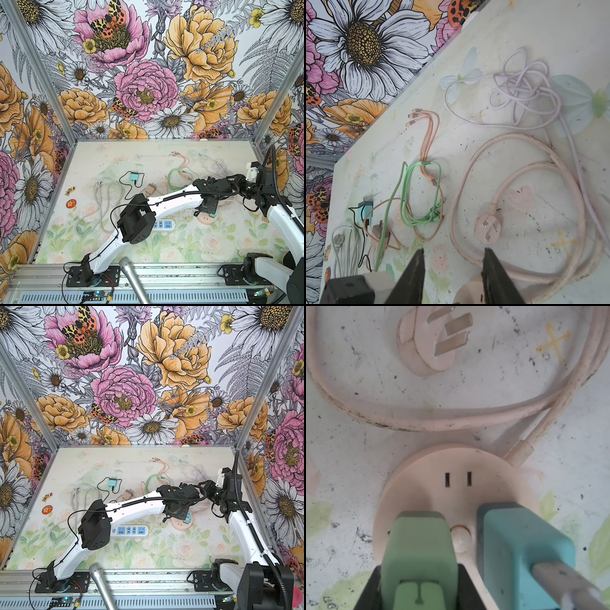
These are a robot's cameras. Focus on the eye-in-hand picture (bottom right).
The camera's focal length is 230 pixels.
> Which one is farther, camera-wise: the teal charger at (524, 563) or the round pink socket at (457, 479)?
Probably the round pink socket.
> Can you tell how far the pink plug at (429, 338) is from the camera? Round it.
Looks like 12 cm.
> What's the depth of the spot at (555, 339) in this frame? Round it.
I'd say 16 cm.
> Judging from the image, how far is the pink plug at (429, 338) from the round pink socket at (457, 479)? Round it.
Approximately 7 cm.
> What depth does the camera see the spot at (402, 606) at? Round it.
7 cm.
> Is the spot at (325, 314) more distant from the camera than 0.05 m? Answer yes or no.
yes
